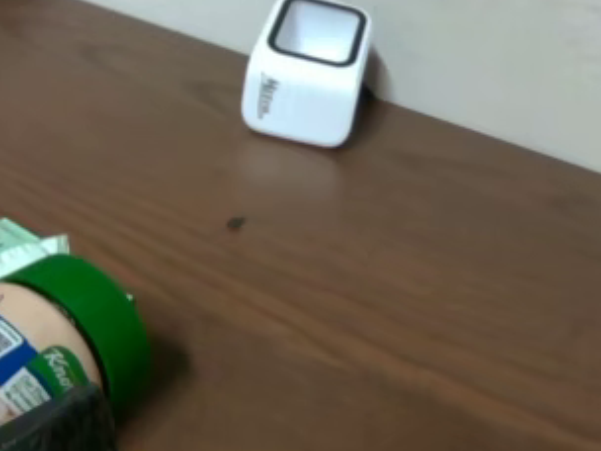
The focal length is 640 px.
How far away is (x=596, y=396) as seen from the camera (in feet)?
1.069

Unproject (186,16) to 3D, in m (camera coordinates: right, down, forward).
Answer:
(-0.108, -0.204, 0.651)

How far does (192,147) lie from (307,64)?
0.338 feet

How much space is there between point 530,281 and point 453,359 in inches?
3.89

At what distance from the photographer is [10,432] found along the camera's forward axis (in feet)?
0.283

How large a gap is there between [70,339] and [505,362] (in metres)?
0.215

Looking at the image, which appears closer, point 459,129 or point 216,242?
point 216,242

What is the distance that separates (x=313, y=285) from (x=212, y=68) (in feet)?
0.992

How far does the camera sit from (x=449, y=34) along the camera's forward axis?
0.553 m

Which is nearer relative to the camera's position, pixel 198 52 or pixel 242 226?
pixel 242 226

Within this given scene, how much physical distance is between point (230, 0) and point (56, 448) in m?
0.587

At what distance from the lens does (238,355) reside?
327mm

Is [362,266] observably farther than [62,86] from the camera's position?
No

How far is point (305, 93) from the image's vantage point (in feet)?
1.585

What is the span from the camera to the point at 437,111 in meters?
0.593

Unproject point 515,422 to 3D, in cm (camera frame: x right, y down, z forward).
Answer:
(10.6, 9.8, 30.8)

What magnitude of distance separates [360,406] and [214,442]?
68 millimetres

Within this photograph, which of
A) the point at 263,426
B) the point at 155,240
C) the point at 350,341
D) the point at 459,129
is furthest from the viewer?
the point at 459,129

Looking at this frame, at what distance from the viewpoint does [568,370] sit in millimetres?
339

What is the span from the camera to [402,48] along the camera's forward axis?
22.70 inches

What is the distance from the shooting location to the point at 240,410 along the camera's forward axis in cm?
30.0

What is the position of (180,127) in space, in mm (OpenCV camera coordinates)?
(-87, -75, 508)

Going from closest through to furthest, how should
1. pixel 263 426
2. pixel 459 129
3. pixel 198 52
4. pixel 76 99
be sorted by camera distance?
pixel 263 426, pixel 76 99, pixel 459 129, pixel 198 52
